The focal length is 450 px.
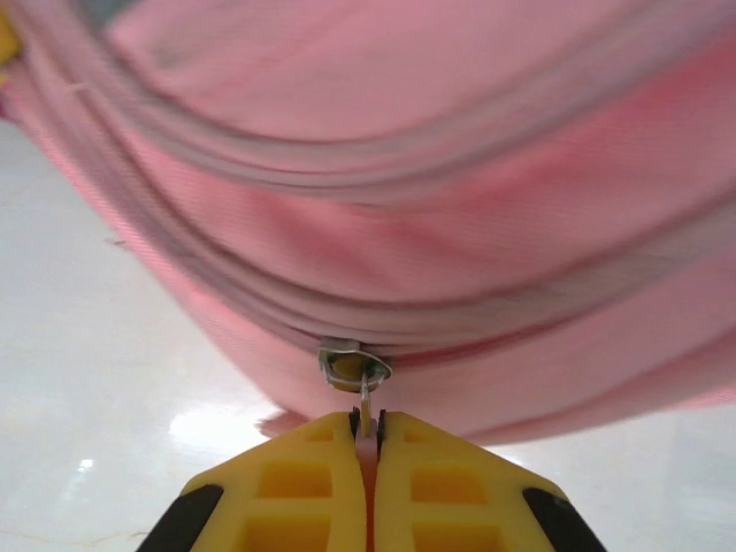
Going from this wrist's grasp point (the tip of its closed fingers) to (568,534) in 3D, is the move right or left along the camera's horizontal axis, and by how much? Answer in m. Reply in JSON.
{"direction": "right", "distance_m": 0.023}

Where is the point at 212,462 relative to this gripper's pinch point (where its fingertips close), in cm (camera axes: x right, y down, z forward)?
(-7.6, 5.7, 12.4)

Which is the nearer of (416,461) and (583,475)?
(416,461)

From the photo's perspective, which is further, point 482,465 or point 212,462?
point 212,462

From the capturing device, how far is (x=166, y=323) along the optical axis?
21.7 centimetres

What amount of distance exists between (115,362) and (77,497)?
2.89 inches

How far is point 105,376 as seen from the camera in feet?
0.728

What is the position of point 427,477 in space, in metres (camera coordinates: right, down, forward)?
(0.010, 0.032, 0.072)

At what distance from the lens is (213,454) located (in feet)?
0.714

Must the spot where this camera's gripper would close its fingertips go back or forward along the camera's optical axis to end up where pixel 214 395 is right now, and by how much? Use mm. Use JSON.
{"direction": "forward", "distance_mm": 122}

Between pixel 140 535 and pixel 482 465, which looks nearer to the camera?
pixel 482 465

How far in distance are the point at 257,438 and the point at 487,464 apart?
167mm

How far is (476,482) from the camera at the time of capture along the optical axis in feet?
0.225

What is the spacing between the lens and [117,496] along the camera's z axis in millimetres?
224

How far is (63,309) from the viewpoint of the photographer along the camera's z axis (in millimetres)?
222

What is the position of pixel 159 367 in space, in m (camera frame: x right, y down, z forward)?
(-0.100, 0.044, 0.218)

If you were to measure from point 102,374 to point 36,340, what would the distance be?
0.039 m

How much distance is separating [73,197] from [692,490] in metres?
0.316

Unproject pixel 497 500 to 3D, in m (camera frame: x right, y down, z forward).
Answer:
(0.018, 0.031, 0.061)

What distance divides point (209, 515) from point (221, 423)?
6.77 inches

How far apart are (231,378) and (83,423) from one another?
82 mm

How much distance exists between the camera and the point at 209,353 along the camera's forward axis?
215mm

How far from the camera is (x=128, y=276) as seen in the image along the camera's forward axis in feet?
0.715

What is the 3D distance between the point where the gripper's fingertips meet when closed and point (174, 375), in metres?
0.156

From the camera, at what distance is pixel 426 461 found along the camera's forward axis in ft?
0.237
